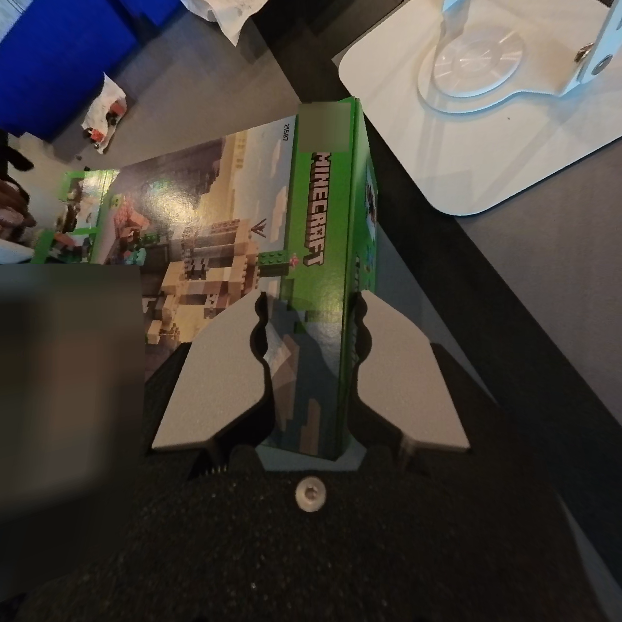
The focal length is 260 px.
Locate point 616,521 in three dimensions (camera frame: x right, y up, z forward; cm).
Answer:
(16.4, -11.4, 14.1)

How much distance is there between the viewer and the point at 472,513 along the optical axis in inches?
1.85

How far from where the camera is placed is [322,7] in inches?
11.76

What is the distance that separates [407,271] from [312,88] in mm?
232

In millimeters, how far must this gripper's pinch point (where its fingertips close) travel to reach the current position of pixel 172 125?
379

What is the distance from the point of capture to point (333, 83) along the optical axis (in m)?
0.271

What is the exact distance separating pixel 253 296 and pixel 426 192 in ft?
0.573

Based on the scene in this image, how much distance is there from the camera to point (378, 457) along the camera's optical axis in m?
0.058

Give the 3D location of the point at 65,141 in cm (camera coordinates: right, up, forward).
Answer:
(-44.0, 30.4, 46.8)

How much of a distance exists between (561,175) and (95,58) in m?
0.673

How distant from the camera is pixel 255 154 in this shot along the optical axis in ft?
0.553

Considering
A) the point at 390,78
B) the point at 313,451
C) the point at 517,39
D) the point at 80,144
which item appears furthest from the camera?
the point at 80,144

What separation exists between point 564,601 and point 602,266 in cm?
20.3

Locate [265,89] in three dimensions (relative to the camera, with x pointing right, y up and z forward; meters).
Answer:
(-0.054, 0.261, 0.307)

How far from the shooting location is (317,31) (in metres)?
0.294

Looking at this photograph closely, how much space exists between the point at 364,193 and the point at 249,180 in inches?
2.86

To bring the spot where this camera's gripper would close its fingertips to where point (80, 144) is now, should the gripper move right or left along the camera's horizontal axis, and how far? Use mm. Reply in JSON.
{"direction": "left", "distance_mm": 394}

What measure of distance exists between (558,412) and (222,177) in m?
0.259

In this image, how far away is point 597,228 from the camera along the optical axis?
16.9cm

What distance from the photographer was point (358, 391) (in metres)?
0.075

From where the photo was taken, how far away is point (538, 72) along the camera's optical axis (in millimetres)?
194

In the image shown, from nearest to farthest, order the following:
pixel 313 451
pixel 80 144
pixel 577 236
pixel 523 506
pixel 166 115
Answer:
1. pixel 523 506
2. pixel 313 451
3. pixel 577 236
4. pixel 166 115
5. pixel 80 144

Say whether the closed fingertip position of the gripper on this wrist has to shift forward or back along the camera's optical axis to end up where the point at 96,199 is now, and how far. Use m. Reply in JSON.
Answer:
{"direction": "forward", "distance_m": 0.078}

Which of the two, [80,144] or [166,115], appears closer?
[166,115]

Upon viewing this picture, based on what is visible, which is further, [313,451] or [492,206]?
[492,206]

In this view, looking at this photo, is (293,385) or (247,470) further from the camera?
(293,385)

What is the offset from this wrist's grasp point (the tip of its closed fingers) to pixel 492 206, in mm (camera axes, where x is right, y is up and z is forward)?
(133, 68, 47)
